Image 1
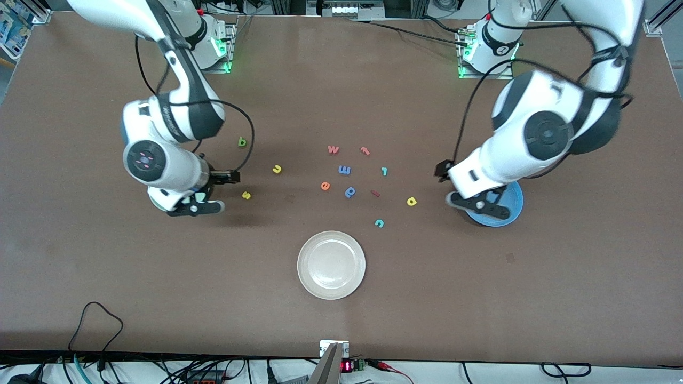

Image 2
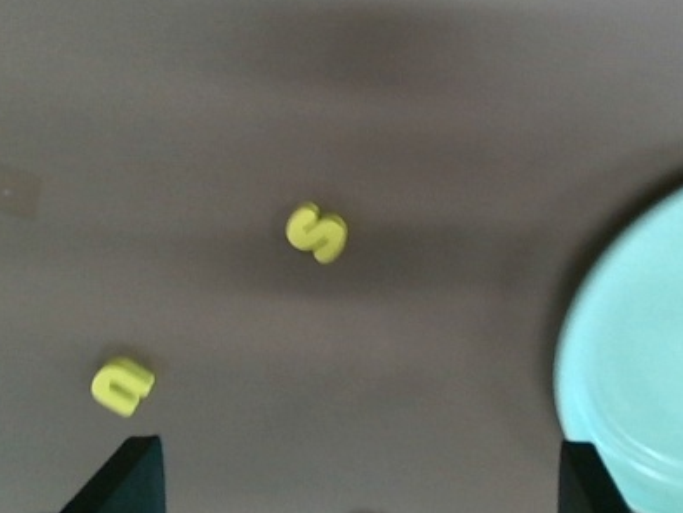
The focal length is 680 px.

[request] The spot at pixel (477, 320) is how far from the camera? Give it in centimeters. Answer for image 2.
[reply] approx. 31.2 centimeters
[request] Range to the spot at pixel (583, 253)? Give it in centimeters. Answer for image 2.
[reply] approx. 29.2 centimeters
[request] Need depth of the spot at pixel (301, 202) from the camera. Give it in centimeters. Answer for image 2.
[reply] approx. 29.6 centimeters
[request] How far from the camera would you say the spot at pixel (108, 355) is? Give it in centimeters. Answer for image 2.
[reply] approx. 33.8 centimeters
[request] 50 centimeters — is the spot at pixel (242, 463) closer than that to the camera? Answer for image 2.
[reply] yes
